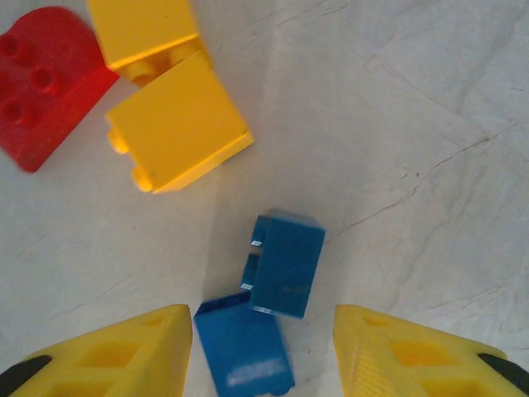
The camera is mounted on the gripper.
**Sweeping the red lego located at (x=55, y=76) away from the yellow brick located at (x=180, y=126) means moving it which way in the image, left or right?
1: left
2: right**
1

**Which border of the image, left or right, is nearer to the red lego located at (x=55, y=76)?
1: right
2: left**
2

